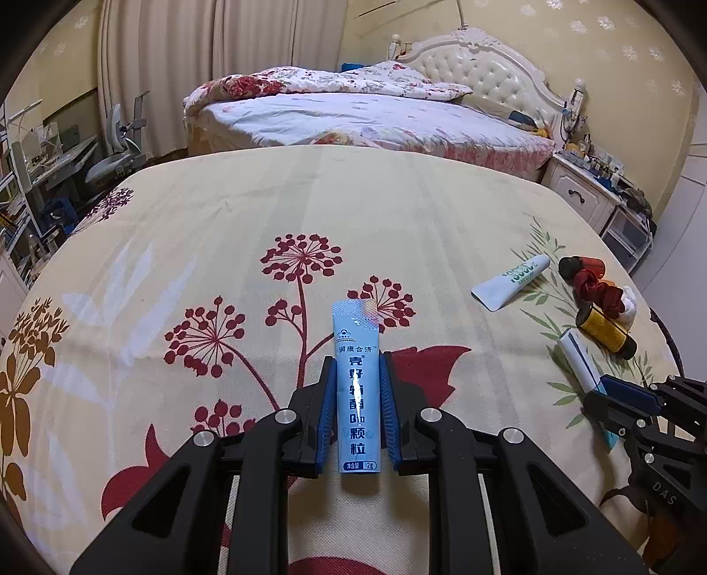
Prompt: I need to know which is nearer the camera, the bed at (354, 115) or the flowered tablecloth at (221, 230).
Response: flowered tablecloth

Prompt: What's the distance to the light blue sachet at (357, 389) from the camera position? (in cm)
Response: 10.9

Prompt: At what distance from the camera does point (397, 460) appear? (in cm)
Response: 6.5

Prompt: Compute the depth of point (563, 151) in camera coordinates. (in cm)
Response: 120.7

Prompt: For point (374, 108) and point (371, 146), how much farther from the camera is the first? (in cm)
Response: 31.3

